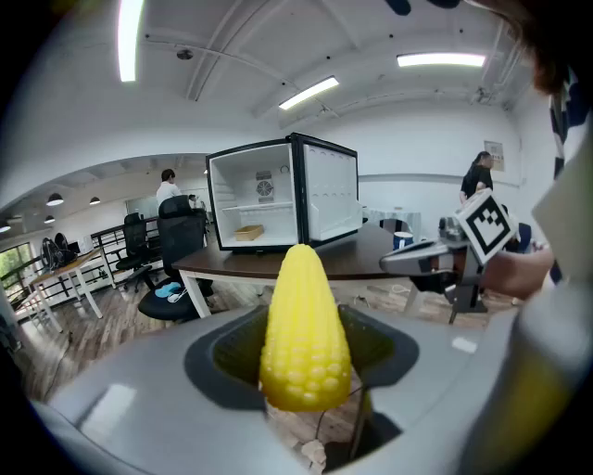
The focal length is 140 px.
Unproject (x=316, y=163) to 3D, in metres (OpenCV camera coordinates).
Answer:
(0.075, -0.302, 0.543)

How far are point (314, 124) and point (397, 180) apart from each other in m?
2.731

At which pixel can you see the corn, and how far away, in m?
(304,334), 0.086 m

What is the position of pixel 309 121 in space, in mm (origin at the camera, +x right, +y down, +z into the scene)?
(308, -3094, 3167)

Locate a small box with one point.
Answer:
[249, 232]

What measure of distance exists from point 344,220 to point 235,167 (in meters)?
0.672

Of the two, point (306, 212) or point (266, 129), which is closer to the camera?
point (306, 212)

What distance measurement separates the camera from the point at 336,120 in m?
2.959

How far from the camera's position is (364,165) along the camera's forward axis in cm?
283.5

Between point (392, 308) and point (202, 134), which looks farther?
point (202, 134)

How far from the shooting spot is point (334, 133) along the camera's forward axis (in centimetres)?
308.7

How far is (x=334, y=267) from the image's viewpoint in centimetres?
49.0

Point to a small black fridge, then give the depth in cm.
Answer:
(283, 194), 77.7 cm

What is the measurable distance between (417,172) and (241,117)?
429.9 centimetres

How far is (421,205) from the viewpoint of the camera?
2240mm

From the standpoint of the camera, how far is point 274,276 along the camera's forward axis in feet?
1.601

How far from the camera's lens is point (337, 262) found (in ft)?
1.731

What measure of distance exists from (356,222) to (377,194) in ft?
8.690

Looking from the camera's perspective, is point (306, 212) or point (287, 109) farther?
point (287, 109)

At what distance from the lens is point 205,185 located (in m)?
3.893
